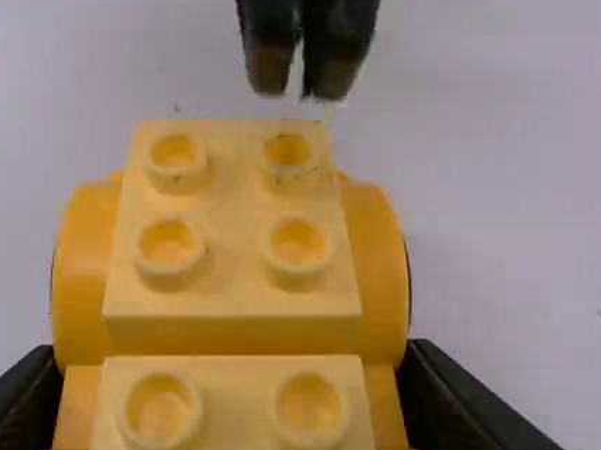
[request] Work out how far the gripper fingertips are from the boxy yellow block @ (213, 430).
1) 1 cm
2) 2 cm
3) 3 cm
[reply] 3)
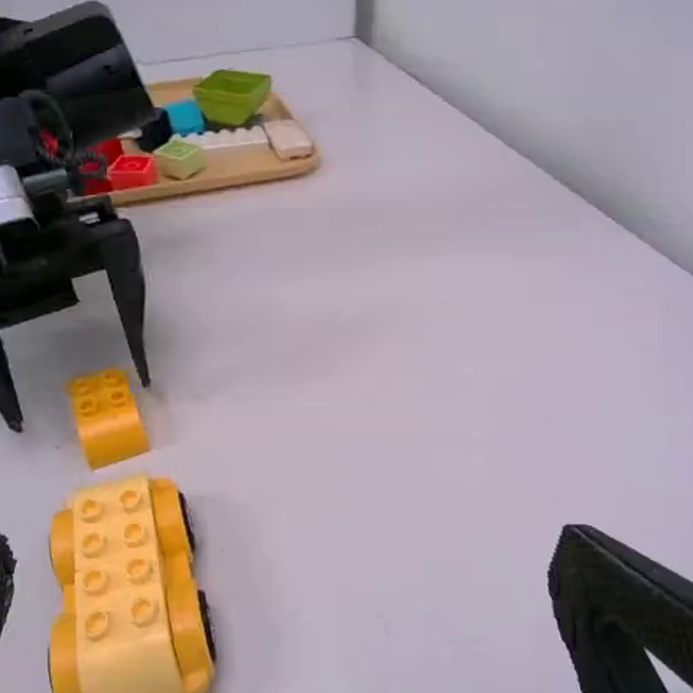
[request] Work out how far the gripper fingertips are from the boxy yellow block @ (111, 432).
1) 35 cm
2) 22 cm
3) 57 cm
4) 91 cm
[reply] 2)
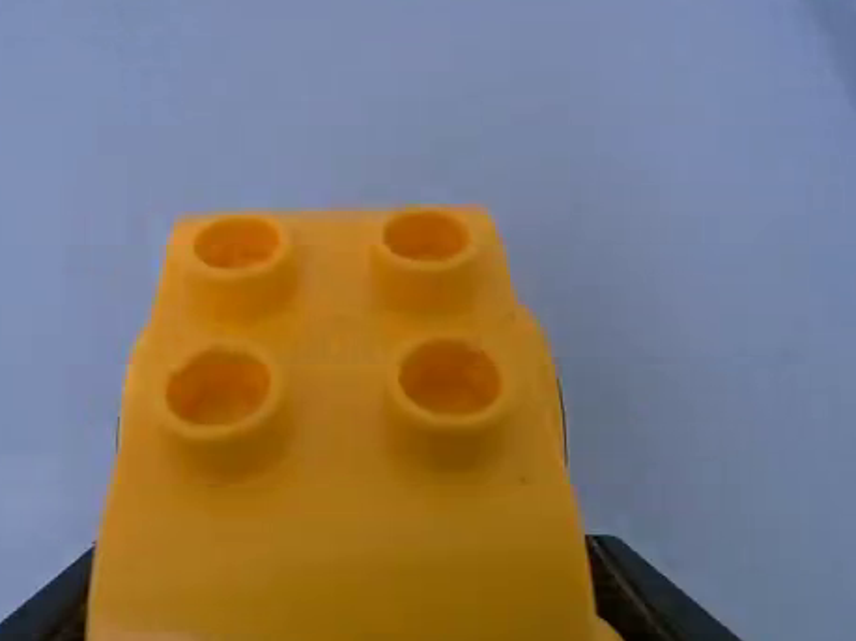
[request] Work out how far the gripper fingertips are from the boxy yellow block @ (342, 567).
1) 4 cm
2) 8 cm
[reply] 1)
